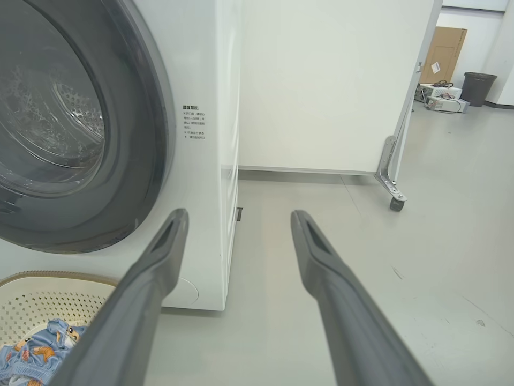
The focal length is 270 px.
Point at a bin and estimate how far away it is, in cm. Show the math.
Location: (478, 88)
Edges: (462, 87), (488, 91)
Size in the image = √((488 − 462)² + (91 − 87)²) = 26 px
Real size ≈ 22.5 cm
Distance = focal length × real size ÷ size in the image = 270 × 22.5 ÷ 26 = 233.7 cm
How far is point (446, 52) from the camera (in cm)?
227.6
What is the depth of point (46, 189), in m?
0.366
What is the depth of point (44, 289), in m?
0.507
